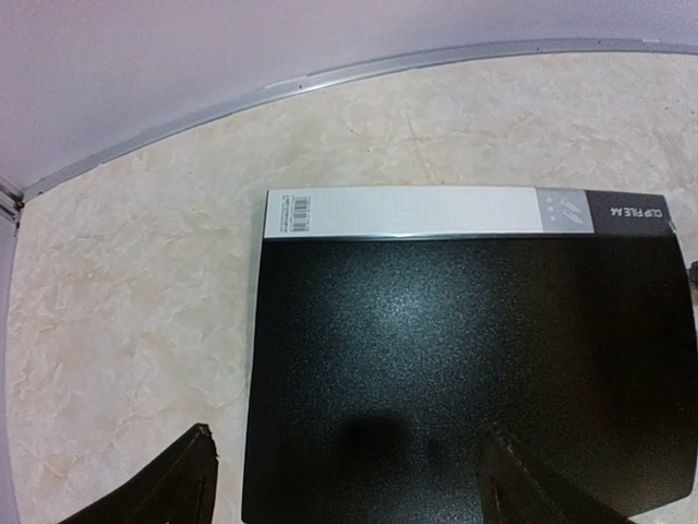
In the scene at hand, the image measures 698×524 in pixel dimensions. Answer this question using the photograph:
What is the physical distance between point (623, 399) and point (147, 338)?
0.335m

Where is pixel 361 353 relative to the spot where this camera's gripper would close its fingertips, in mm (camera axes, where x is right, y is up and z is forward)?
(9, -6, 127)

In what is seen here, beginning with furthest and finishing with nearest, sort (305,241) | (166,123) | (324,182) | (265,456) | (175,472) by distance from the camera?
(166,123) > (324,182) > (305,241) > (265,456) > (175,472)

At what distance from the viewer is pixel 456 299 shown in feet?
0.733

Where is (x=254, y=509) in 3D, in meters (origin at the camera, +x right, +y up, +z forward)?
(-0.057, -0.157, 0.189)

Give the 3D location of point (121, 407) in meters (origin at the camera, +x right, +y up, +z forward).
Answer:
(-0.165, -0.111, 0.223)

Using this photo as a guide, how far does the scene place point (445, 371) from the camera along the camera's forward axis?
0.688ft

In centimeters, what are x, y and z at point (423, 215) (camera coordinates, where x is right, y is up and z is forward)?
(5.1, 2.7, 24.1)

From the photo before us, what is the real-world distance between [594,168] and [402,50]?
0.220 m

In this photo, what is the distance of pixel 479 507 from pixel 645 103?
41.2cm

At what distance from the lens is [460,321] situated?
0.219 m

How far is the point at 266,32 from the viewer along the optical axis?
0.289 metres

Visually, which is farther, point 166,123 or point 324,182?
point 166,123

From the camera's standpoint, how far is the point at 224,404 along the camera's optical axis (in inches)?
8.66

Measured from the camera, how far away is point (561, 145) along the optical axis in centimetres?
27.3

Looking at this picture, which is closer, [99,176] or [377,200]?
[377,200]

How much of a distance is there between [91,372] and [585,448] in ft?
1.173

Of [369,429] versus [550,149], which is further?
[550,149]

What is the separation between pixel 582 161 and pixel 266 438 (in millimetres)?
321

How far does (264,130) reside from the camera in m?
0.307

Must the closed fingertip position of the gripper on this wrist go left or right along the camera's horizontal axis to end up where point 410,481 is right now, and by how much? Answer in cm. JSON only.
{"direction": "right", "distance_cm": 3.7}

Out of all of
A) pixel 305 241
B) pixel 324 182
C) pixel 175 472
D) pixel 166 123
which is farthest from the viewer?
pixel 166 123

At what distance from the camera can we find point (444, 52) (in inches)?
13.21

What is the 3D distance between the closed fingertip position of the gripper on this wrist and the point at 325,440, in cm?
12.4

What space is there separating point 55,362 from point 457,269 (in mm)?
331

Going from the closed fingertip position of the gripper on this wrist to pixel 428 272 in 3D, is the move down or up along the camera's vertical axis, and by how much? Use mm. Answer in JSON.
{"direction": "up", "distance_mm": 42}

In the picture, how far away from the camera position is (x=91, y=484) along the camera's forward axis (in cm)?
20.0
